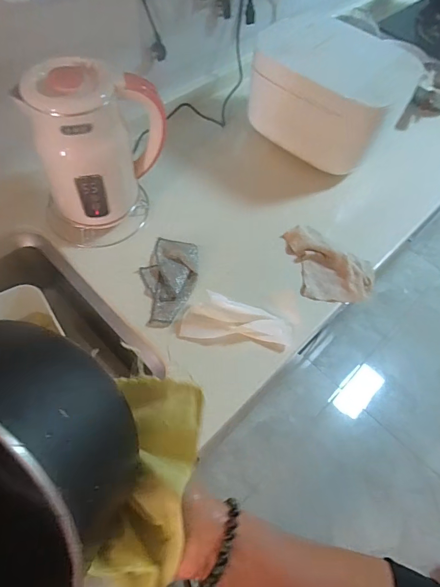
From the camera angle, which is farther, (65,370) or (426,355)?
(426,355)

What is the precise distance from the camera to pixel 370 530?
4.198 feet

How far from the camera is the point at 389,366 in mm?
1605

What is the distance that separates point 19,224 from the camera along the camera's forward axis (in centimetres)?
73.3

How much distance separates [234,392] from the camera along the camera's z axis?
24.26 inches

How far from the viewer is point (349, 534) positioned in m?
1.274

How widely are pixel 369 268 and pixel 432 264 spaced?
1.397 meters

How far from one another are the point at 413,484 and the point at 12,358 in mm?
1478

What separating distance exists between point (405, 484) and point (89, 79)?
4.925ft

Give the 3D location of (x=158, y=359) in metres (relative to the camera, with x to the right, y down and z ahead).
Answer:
(-0.100, 0.109, 0.630)

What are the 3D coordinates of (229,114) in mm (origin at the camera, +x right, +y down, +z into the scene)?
(22, -438, 942)

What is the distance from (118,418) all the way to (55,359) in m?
0.064

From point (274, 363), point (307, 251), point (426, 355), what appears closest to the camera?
point (274, 363)

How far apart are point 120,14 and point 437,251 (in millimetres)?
1775

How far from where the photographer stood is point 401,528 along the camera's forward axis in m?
1.281

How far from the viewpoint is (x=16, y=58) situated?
0.577 meters

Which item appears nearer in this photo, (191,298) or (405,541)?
(191,298)

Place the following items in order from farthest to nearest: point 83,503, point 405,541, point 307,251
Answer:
point 405,541 > point 307,251 > point 83,503

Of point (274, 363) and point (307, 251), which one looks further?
point (307, 251)

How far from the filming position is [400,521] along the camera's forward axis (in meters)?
1.290

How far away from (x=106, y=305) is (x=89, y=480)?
44.6cm

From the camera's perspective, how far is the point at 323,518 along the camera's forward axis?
1.294 m

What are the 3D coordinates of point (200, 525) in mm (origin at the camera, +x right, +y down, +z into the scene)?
(-15, 179, 297)
